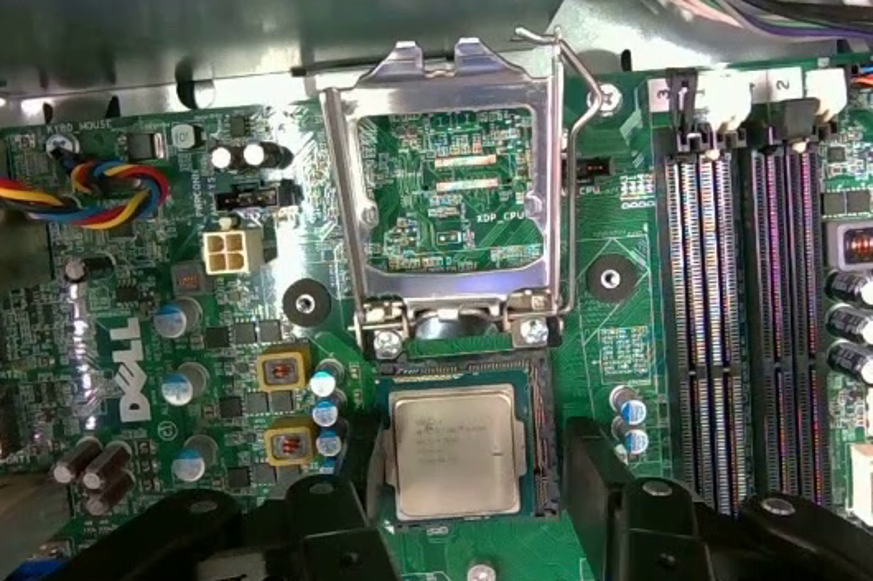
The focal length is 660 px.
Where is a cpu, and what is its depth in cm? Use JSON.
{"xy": [455, 448], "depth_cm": 15.8}
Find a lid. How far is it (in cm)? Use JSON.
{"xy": [447, 195], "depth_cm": 15.9}
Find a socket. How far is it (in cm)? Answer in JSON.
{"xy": [541, 423], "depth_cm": 16.0}
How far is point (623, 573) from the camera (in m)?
0.087
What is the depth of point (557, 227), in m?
0.142
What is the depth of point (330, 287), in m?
0.162
